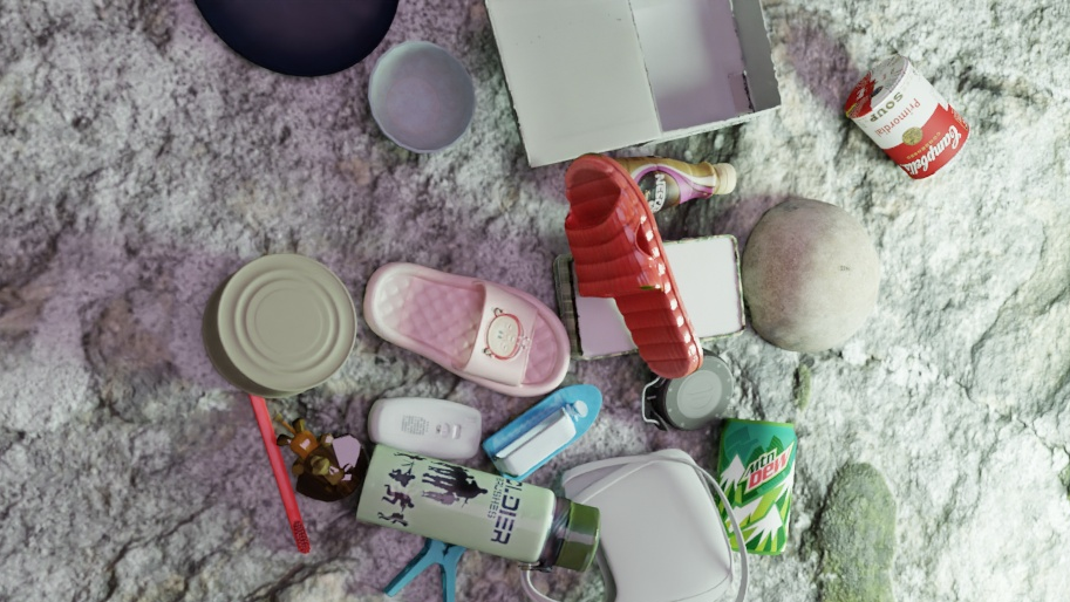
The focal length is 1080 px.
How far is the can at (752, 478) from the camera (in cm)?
118.6
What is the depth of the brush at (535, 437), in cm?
109.5
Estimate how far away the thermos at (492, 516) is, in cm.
103.9
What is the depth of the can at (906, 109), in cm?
123.7
